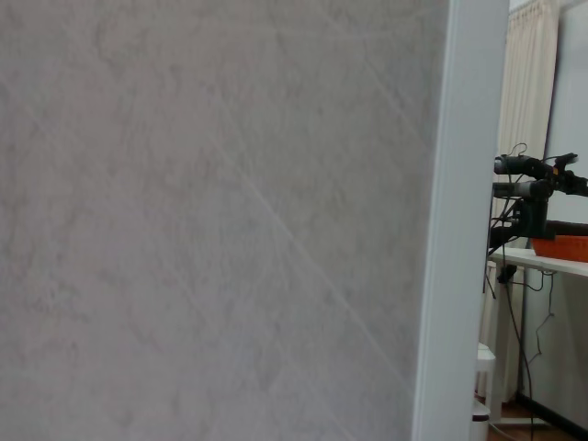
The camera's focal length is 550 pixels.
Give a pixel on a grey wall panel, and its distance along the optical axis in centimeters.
(210, 221), 48.6 centimeters

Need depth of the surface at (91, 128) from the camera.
approximately 45.8 centimeters

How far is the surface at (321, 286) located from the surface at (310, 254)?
approximately 3.2 centimeters

